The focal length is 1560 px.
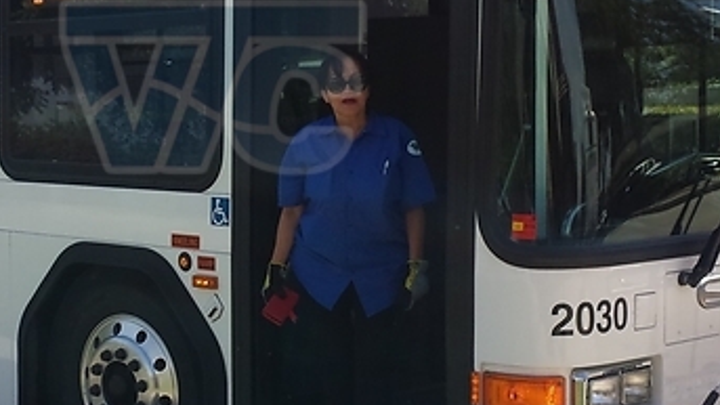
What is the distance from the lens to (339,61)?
19.4 feet

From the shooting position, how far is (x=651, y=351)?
5.34 metres

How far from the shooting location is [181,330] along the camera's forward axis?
245 inches

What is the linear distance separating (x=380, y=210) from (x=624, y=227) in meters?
0.96

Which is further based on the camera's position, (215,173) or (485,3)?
(215,173)

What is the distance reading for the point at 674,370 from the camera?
5406 millimetres

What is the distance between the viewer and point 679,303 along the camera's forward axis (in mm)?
5423

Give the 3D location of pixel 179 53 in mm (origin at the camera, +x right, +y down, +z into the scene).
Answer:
(-714, -592, 6151)

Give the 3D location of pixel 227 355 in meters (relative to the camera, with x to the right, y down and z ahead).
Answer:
(-0.51, 0.59, 6.04)

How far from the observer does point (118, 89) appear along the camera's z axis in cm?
639

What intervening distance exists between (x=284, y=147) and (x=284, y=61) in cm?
33

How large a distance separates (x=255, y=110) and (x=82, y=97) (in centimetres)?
98

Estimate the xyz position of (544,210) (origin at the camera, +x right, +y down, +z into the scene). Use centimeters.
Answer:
(59, 3, 509)

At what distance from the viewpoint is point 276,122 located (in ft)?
19.6

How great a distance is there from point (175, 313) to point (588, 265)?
6.07 ft

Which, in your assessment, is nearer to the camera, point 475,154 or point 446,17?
point 475,154

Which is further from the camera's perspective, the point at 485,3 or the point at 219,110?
the point at 219,110

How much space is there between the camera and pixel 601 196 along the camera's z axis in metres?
5.22

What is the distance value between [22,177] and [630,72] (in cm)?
283

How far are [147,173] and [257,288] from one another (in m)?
0.72

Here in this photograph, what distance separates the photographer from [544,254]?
5047 mm
